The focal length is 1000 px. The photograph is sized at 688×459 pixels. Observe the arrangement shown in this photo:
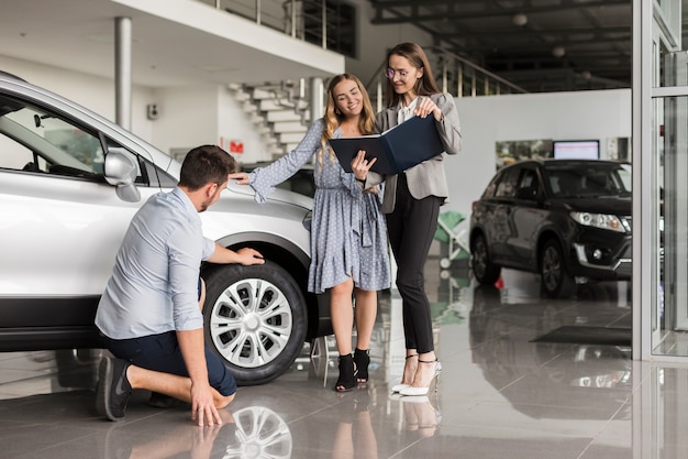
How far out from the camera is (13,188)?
4.37 m

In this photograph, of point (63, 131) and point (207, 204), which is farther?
point (63, 131)

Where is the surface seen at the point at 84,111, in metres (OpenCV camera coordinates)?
(-1.22, -0.55, 4.70)

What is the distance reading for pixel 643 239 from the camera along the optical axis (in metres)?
5.93

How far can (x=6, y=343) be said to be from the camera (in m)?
4.36

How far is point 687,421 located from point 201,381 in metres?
2.06

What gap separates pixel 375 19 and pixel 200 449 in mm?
20216

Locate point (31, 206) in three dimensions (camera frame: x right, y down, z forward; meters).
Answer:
(-1.37, -0.10, 4.38)

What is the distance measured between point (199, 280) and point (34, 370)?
1.69 meters

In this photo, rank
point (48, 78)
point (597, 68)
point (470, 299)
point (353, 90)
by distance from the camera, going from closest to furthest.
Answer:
1. point (353, 90)
2. point (470, 299)
3. point (48, 78)
4. point (597, 68)

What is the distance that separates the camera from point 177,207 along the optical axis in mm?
4152

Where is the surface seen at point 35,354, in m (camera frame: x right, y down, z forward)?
(-1.97, 0.80, 6.40)

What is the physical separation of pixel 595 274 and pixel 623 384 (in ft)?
14.8

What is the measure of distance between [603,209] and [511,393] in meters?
5.06

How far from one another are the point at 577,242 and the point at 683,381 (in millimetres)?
4404

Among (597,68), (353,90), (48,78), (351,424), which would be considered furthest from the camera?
(597,68)

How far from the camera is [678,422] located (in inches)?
167

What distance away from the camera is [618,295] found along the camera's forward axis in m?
10.8

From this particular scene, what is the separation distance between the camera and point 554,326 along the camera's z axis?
7.89m

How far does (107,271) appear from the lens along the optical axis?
15.1 feet

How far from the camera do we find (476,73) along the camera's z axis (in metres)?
21.4

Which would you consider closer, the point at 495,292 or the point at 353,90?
the point at 353,90
